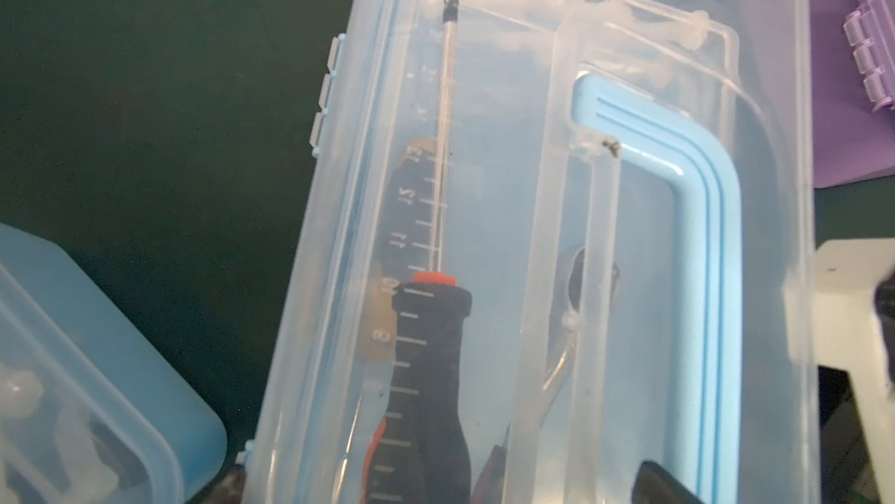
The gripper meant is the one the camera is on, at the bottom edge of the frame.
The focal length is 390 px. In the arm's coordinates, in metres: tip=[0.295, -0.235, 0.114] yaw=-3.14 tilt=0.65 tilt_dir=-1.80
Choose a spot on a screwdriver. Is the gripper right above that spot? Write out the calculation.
Screwdriver: at (417, 476)
Spot straight below the gripper: (441, 494)
Gap right in the image: about -0.006 m
Gap up in the image: about 0.006 m
Image right, in the arm's axes = (cos(yaw), sin(yaw)) = (cos(-3.14), sin(-3.14)) = (-1.000, -0.002)
Image up, in the arm's axes = (-sin(yaw), cos(yaw)) = (0.002, -1.000)
Move = gap right * image right + gap up * image up = -0.006 * (-1.000, -0.002) + 0.006 * (0.002, -1.000) = (0.006, -0.006) m
Goal = tip + move = (0.295, -0.235) + (0.006, -0.006) = (0.301, -0.241) m
Distance to move = sqrt(0.006^2 + (-0.006)^2) = 0.008 m
Lined up (within 0.02 m)? 0.008 < 0.02, so yes
